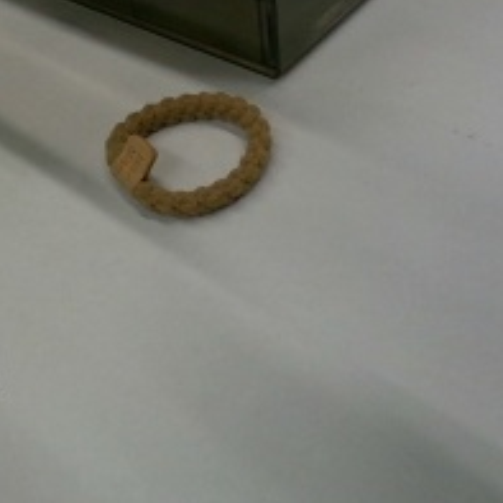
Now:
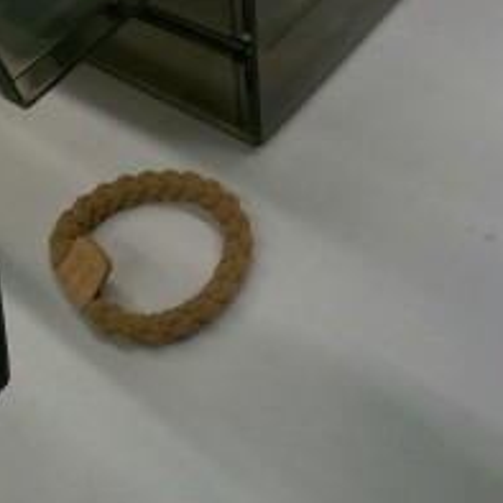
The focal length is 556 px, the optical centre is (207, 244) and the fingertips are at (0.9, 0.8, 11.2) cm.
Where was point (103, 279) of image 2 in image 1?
[149, 166]
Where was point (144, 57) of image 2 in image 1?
[180, 15]
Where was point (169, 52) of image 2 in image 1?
[203, 1]
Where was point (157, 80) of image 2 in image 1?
[192, 30]
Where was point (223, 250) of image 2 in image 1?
[247, 147]
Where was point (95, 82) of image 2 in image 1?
[140, 38]
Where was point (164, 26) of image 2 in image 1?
out of view
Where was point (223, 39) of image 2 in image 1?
out of view
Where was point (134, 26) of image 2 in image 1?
out of view
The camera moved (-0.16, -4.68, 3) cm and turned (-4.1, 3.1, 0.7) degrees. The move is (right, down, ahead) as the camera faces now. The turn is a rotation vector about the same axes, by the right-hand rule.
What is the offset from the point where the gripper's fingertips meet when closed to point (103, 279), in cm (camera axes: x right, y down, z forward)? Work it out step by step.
Same point in image 1: (149, 166)
Lens distortion: small
With the camera's turn undone = (149, 166) rotated by (4.1, -3.1, -0.7) degrees = (116, 125)
Parallax in y = 125 - 279 = -154 px
Pixels from centre = 125 - 244 = -119 px
Depth = (focal length · move down - pixels from centre · move ahead) / parallax = (556 · (-4.68) - (-119) · 3) / (-154) = (-2602.08 - (-357)) / (-154) = -2245.08 / (-154) = 14.6 cm
Right of the camera = (x - centre x) · depth / focal length = (103 - 207) · 14.6 / 556 = -2.7 cm
Down from the camera = (y - centre y) · depth / focal length = (279 - 244) · 14.6 / 556 = 0.9 cm
Offset = (right, down, depth) - fingertips = (-2.7, 0.9, 14.6) - (0.9, 0.8, 11.2) = (-3.6, 0.1, 3.4) cm
Is that point where the fingertips would close? no
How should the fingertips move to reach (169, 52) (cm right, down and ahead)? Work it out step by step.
Same point in image 1: (203, 1)
Lens distortion: small
With the camera's turn undone = (203, 1) rotated by (4.1, -3.1, -0.7) degrees = (169, -48)
Parallax in y = -48 - 52 = -100 px
Pixels from centre = -48 - 244 = -292 px
Depth = (focal length · move down - pixels from centre · move ahead) / parallax = (556 · (-4.68) - (-292) · 3) / (-100) = (-2602.08 - (-876)) / (-100) = -1726.08 / (-100) = 17.3 cm
Right of the camera = (x - centre x) · depth / focal length = (169 - 207) · 17.3 / 556 = -1.2 cm
Down from the camera = (y - centre y) · depth / focal length = (52 - 244) · 17.3 / 556 = -6.0 cm
Offset = (right, down, depth) - fingertips = (-1.2, -6.0, 17.3) - (0.9, 0.8, 11.2) = (-2.1, -6.8, 6.1) cm
Is that point where the fingertips would close? no
